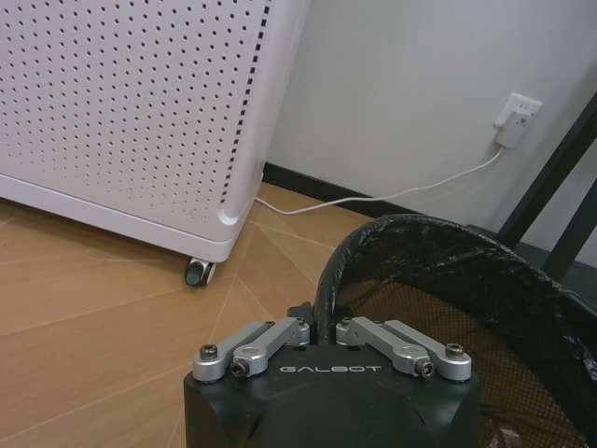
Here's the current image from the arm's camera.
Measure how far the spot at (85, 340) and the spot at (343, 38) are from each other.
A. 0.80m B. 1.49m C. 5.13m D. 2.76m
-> A
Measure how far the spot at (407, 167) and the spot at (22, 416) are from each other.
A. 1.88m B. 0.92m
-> B
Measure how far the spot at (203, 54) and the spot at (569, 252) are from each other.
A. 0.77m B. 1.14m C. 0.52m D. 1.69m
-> A
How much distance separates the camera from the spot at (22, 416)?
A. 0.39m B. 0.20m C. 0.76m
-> A
